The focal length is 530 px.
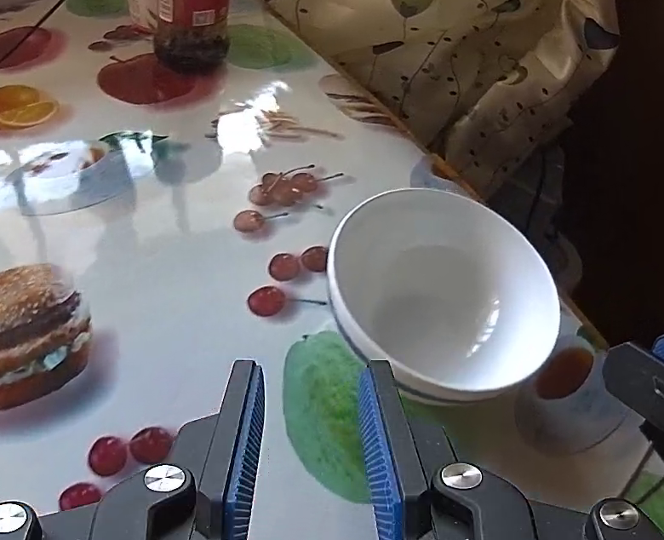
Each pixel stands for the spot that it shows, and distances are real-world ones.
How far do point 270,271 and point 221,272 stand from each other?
0.088 feet

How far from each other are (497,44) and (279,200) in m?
0.385

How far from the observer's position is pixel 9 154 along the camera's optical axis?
11.98 inches

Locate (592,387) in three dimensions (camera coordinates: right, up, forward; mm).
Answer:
(155, -71, 278)

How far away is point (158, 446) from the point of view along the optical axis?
216mm

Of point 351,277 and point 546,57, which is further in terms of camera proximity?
point 546,57

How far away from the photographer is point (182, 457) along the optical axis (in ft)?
0.291

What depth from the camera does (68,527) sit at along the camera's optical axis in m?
0.070

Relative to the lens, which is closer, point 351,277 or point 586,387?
point 351,277

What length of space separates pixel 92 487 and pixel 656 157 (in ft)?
3.156

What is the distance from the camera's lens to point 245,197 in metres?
0.321

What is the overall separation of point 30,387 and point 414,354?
19.0 cm

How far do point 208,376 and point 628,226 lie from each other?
908mm

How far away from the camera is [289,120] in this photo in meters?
0.379

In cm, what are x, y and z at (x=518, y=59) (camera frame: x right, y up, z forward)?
(21.9, 24.1, 54.5)

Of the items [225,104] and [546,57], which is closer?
[225,104]

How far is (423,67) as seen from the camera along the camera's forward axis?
53.0cm

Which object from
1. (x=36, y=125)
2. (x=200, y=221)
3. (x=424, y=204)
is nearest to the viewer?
(x=424, y=204)

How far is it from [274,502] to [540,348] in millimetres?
134

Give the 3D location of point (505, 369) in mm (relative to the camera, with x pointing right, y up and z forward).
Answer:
(78, -45, 223)

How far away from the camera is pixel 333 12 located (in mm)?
516

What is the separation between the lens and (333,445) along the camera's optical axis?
0.765ft

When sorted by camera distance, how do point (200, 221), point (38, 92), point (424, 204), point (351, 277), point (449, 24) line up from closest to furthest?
point (351, 277) → point (424, 204) → point (200, 221) → point (38, 92) → point (449, 24)
